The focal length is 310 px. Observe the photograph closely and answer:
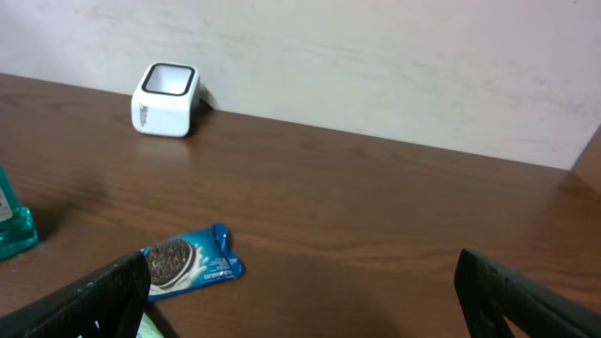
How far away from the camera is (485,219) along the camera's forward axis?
0.427m

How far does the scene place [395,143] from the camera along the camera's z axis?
1.978ft

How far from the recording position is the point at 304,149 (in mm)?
522

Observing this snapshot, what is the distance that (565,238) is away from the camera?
1.361 ft

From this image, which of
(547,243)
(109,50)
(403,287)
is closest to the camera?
(403,287)

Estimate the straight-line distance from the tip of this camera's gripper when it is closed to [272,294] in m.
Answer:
0.197

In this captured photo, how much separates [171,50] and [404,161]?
470mm

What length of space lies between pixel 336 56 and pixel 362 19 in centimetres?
7.4

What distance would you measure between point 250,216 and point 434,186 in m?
0.300

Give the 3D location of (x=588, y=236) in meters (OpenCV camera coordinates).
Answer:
(0.413, 0.097, 0.430)

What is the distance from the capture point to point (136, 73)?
0.585 meters

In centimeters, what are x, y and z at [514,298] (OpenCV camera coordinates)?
(5.1, 3.1, 7.1)

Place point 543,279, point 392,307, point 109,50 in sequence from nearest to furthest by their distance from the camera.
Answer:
point 392,307, point 543,279, point 109,50

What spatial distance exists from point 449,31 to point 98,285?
0.598 meters

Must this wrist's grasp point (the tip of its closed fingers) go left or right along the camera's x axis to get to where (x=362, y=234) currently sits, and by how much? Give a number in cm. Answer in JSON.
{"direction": "right", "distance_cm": 7.6}

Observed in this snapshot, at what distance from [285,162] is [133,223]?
22.9cm

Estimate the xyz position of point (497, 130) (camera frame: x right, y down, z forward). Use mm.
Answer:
(393, -72, 596)

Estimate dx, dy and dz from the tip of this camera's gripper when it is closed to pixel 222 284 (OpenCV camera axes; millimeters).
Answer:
(-68, 70, 180)

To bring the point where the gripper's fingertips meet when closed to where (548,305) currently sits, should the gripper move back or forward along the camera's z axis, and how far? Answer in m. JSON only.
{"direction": "back", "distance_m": 0.032}

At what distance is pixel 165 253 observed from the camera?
0.248 m

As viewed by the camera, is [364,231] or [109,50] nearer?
[364,231]

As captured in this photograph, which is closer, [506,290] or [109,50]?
[506,290]

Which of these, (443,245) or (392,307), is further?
(443,245)

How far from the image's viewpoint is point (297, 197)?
0.403 m

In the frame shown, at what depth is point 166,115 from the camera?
0.465 meters

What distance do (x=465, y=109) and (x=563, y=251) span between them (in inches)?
11.42

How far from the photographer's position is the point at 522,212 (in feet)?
1.500
